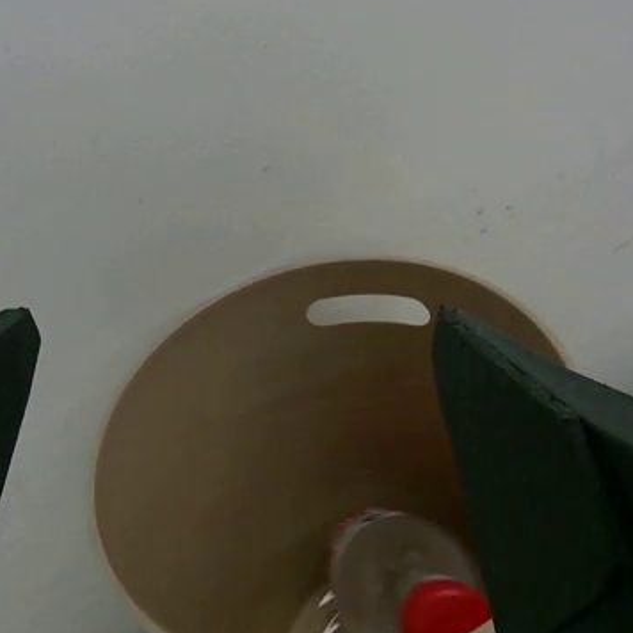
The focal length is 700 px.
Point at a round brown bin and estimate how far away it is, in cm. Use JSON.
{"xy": [219, 436], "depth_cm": 34.4}
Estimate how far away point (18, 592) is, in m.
0.382
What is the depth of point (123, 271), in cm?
31.9
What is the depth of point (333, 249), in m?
0.359
